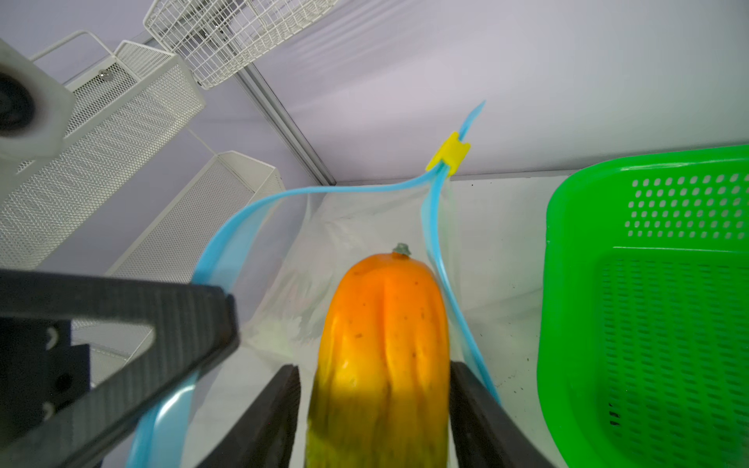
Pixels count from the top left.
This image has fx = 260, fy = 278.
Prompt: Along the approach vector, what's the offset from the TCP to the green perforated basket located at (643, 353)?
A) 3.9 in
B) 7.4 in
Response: A

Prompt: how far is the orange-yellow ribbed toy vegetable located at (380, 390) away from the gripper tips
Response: 0.8 in

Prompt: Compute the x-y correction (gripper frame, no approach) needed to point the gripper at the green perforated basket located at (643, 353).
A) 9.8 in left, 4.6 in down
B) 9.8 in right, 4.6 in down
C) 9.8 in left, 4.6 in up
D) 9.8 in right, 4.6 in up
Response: B

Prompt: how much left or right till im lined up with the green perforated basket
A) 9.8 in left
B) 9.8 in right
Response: B

